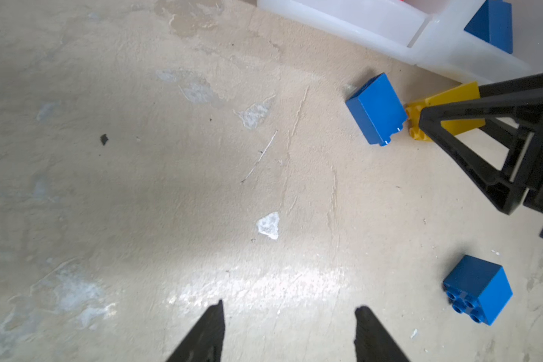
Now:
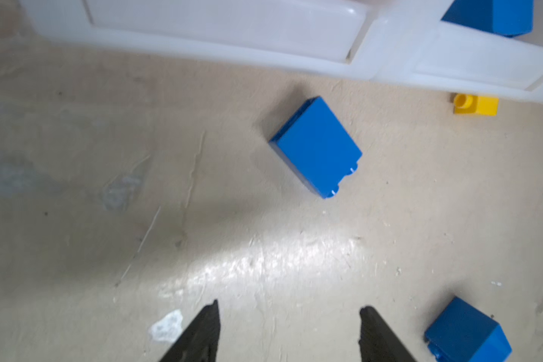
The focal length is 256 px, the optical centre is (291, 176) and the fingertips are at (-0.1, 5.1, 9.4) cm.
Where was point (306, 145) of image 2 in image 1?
[374, 103]
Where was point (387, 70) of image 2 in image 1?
[429, 57]
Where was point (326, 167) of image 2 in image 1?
[385, 121]
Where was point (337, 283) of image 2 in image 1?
[382, 220]
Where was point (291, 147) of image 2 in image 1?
[362, 106]
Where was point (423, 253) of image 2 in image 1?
[442, 211]
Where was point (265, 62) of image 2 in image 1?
[363, 38]
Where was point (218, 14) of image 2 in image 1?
[350, 4]
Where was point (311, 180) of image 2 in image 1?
[372, 133]
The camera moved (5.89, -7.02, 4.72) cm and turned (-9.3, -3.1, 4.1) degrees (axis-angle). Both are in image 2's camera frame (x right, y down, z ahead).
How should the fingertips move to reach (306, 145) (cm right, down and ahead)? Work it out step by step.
In image 1: (374, 103)
Lens distortion: small
With the camera's turn undone = (374, 103) rotated by (9.3, 3.1, -4.1) degrees = (388, 47)
Shift in y = 47 − 145 = -98 px
Pixels from centre = 47 − 176 = -129 px
Depth = (focal length × move down − pixels from centre × move ahead) ÷ shift = (256 × (-7.02) − (-129) × 4.72) ÷ (-98) = (-1797.12 − (-608.88)) ÷ (-98) = -1188.24 ÷ (-98) = 12.1 cm
Right of the camera = (x − centre x) × depth ÷ focal length = (306 − 291) × 12.1 ÷ 256 = 0.7 cm
Down from the camera = (y − centre y) × depth ÷ focal length = (145 − 176) × 12.1 ÷ 256 = -1.5 cm
From the fingertips = (right, down, depth) − fingertips = (0.7, -1.5, 12.1) − (-0.1, 5.1, 9.4) = (0.8, -6.6, 2.7) cm
Would closing now pinch that exact spot? no
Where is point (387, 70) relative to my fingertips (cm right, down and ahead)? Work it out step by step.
In image 1: (429, 57)
Lens distortion: small, but non-square pixels can throw off triangulation
Depth by eye ≈ 11.2 cm
Right of the camera ≈ 4.2 cm
Down from the camera ≈ -4.4 cm
From the fingertips = (right, down, depth) − fingertips = (4.2, -4.4, 11.2) − (-0.1, 5.1, 9.4) = (4.3, -9.5, 1.8) cm
Would closing now pinch that exact spot? no
